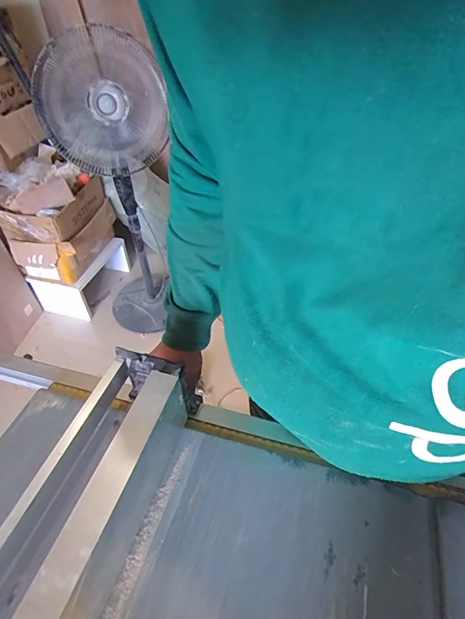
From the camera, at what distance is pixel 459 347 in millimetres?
181

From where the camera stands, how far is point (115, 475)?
0.310 m

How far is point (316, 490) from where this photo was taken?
373mm

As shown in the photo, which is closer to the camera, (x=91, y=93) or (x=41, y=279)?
(x=91, y=93)

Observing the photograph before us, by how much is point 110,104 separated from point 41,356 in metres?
1.051

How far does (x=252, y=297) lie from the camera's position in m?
0.279

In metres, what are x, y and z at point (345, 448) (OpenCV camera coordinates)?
(0.084, 0.104, 0.286)

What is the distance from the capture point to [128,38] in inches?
44.26

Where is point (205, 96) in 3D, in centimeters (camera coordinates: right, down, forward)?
(-1.7, -13.3, 24.1)

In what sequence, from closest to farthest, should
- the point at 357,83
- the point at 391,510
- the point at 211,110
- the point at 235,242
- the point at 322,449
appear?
the point at 357,83
the point at 211,110
the point at 235,242
the point at 322,449
the point at 391,510

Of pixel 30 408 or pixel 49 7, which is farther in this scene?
pixel 49 7

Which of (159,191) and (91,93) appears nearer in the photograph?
(91,93)

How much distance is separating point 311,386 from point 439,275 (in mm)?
114

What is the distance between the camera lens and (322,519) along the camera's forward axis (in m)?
0.355

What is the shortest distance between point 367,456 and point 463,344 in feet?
0.448

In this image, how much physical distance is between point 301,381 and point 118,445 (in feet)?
0.562

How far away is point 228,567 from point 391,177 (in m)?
0.331

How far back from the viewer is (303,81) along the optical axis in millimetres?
190

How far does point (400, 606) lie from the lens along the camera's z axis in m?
0.310

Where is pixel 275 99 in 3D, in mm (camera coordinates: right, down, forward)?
(23, -111, 203)

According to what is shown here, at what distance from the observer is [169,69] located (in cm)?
30.8

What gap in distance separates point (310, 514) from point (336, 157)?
314 millimetres

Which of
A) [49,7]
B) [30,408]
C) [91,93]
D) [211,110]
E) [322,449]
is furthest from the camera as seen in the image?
[49,7]
